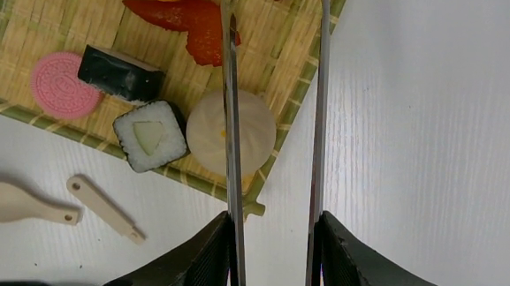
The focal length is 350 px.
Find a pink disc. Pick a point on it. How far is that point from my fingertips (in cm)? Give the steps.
Where the fingertips would meet: at (274, 215), depth ≈ 14.9 cm
Pink disc: at (65, 98), depth ≈ 23.2 cm
Ahead = object depth − fingertip depth = 23.2 − 14.9 = 8.3 cm
Right of the fingertips ≈ -14.3 cm
Down from the fingertips ≈ -6.7 cm
Straight-line distance = √(ahead² + right² + down²) = √(8.3² + (-14.3)² + (-6.7)²) = 17.8 cm
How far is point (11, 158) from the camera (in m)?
0.26
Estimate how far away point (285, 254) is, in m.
0.29
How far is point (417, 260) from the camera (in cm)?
29.5
